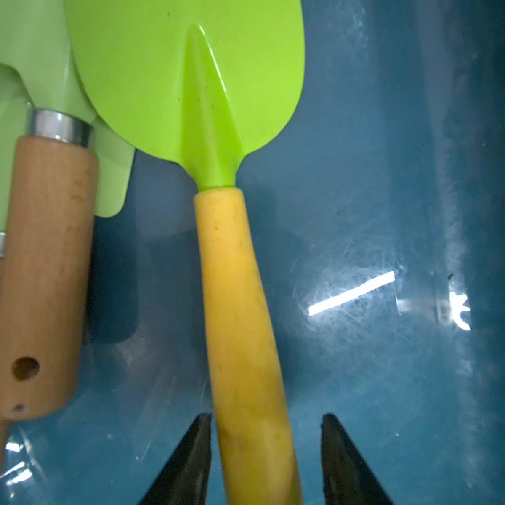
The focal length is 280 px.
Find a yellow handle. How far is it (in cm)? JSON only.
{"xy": [256, 444], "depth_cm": 7.3}
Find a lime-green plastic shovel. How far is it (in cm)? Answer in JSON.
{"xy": [192, 69], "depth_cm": 8.7}
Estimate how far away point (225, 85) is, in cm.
9.0
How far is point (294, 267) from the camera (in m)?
0.113
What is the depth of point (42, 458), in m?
0.128
